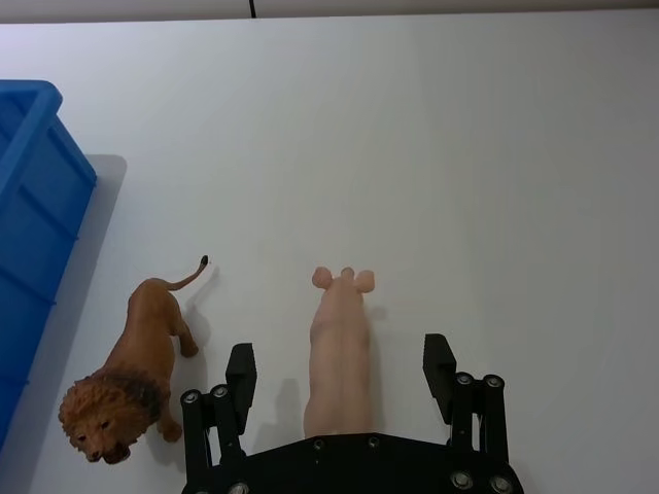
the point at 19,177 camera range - 21.2 centimeters
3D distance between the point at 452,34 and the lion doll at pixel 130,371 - 38.7 centimeters
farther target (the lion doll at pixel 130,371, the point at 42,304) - the point at 42,304
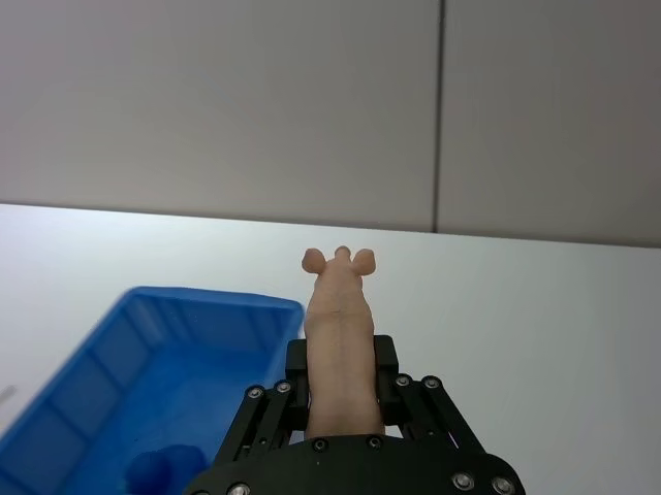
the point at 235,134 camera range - 50.3 centimeters
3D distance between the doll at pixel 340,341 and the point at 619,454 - 25.9 centimeters
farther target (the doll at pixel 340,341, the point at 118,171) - the point at 118,171
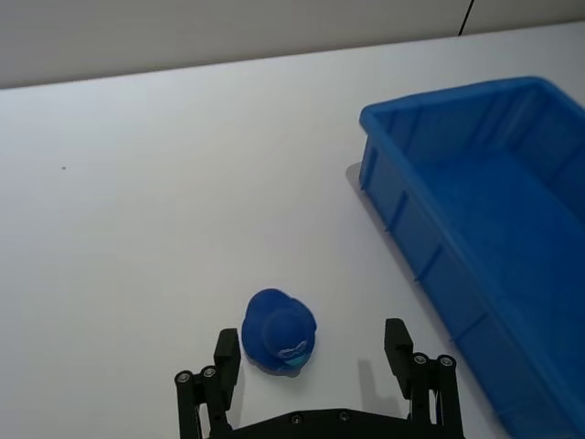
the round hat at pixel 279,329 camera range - 20.2 centimeters
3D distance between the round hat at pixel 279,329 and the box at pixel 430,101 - 20.2 centimeters
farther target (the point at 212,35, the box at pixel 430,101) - the point at 212,35
